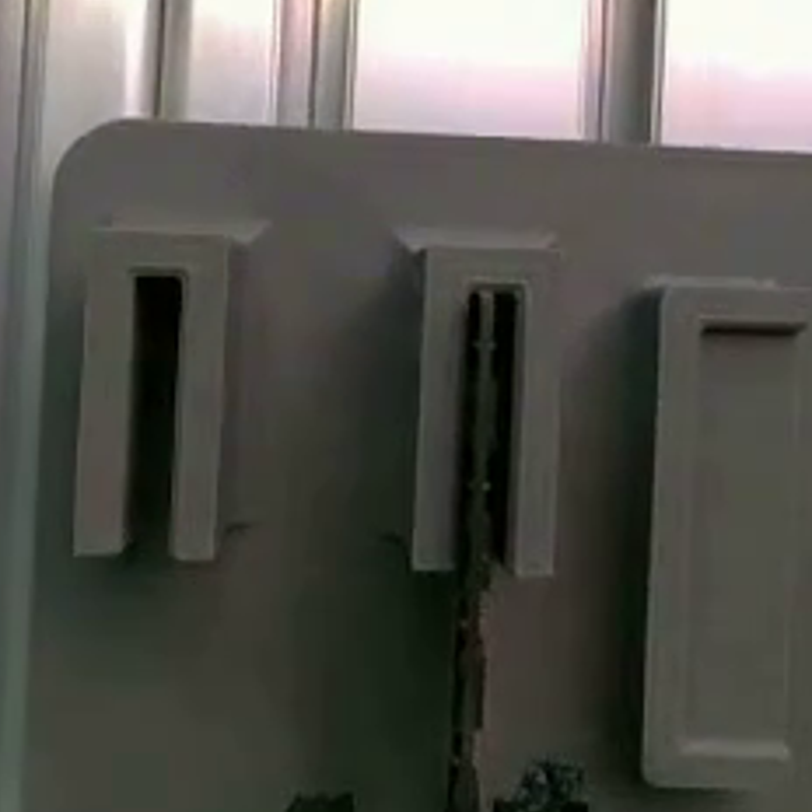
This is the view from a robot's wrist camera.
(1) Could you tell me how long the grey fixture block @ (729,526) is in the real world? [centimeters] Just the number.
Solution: 6
